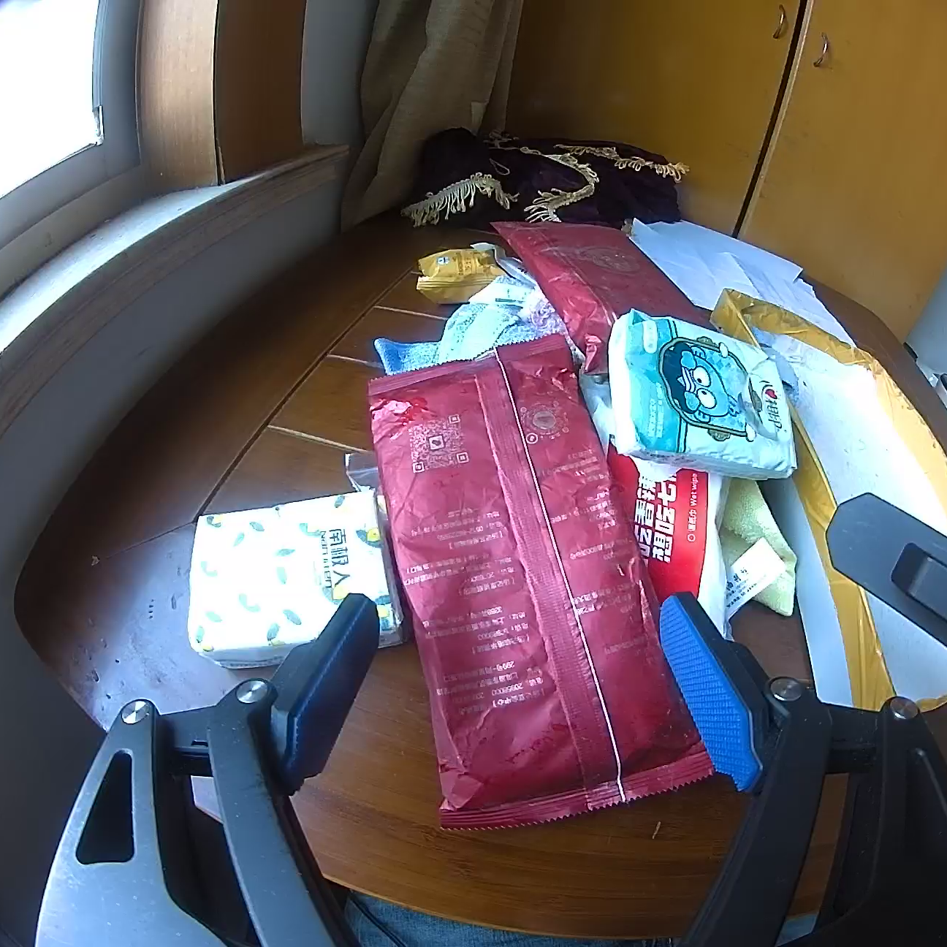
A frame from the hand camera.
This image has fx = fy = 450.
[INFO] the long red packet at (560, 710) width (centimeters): 7.2
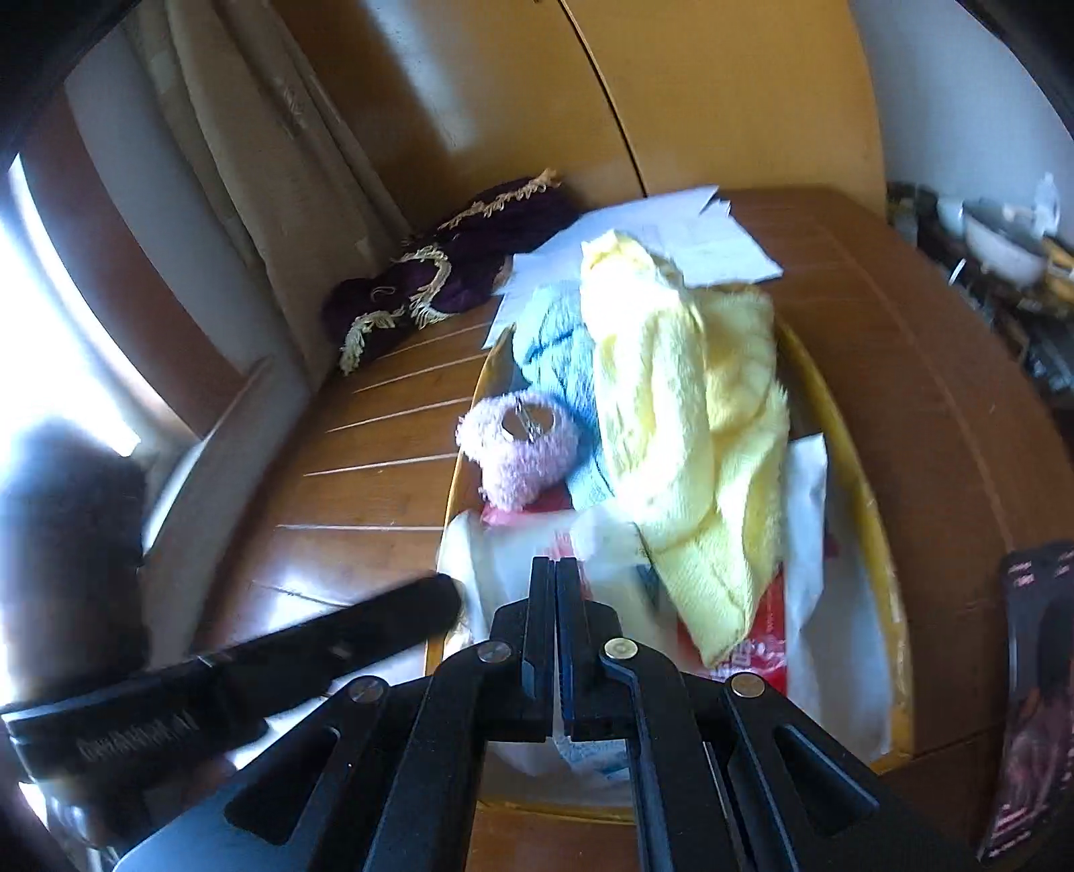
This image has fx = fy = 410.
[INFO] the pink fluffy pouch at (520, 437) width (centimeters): 4.3
